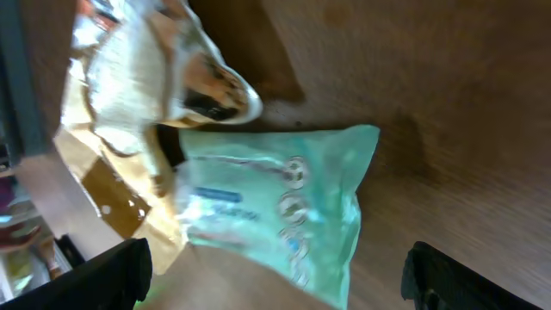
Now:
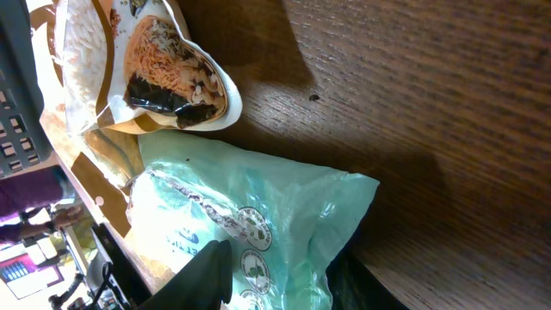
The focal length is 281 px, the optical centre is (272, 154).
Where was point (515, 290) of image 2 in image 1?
[397, 225]
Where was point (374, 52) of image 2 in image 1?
[332, 102]
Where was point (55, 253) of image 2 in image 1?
out of view
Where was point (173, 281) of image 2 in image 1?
on the gripper
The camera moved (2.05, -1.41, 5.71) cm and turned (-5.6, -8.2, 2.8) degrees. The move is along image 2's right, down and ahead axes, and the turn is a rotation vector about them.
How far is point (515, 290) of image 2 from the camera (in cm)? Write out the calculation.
In image 1: (397, 225)
Lens distortion: small
Without the rotation = (397, 225) rotated by (5.6, 8.2, -2.8) degrees = (449, 193)
Shift in y = 193 − 290 = -97 px
Pixels from centre = 193 − 154 = 39 px
Depth = (focal length × move down − pixels from centre × move ahead) ÷ shift = (281 × (-1.41) − 39 × 5.71) ÷ (-97) = (-396.21 − 222.69) ÷ (-97) = -618.9 ÷ (-97) = 6.4 cm
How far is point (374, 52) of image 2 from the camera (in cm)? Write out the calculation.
In image 1: (332, 102)
Lens distortion: small
Without the rotation = (332, 102) rotated by (5.6, 8.2, -2.8) degrees = (374, 66)
Shift in y = 66 − 52 = 14 px
Pixels from centre = 66 − 154 = -88 px
Depth = (focal length × move down − pixels from centre × move ahead) ÷ shift = (281 × (-1.41) − (-88) × 5.71) ÷ 14 = (-396.21 − (-502.48)) ÷ 14 = 106.27 ÷ 14 = 7.6 cm
